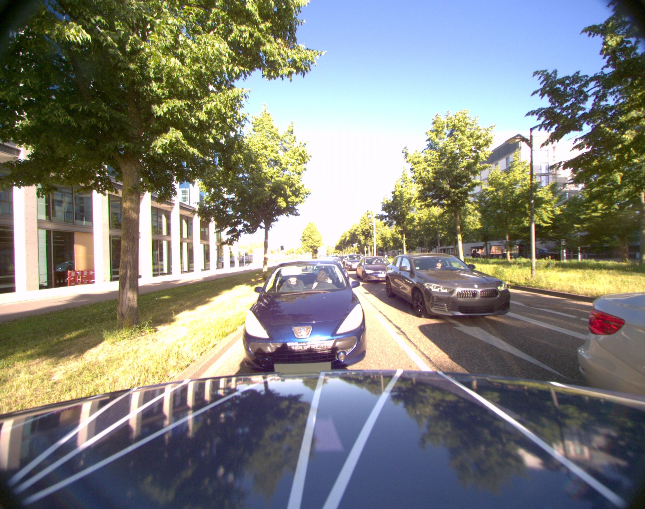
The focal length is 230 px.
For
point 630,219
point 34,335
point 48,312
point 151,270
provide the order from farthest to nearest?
point 630,219 > point 151,270 > point 48,312 > point 34,335

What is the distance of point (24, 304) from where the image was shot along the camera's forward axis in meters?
8.79

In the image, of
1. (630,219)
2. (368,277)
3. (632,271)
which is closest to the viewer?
(368,277)

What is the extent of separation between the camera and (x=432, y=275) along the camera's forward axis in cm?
663

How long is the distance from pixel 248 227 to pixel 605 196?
83.0 feet

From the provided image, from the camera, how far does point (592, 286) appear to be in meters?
7.34

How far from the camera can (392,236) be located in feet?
208

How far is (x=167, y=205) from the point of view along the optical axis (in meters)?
7.06

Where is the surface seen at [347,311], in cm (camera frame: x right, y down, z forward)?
(33, 77, 320)

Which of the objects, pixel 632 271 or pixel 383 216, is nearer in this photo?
pixel 632 271

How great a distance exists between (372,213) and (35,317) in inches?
1667

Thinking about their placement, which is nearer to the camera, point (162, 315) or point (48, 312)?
point (162, 315)

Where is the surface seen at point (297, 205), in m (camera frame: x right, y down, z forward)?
(-1.53, -3.02, 13.38)

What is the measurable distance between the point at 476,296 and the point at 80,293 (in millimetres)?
16425

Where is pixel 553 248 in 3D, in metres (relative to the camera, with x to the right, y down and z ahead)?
(50.82, -1.94, 50.20)

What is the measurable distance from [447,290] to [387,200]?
2117cm

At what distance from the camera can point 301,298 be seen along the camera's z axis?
450 cm

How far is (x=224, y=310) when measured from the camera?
6930mm

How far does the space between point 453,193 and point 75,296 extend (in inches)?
795

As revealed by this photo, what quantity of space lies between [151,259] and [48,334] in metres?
15.9

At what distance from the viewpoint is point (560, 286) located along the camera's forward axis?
7931 millimetres

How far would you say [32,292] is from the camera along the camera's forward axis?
11.2m
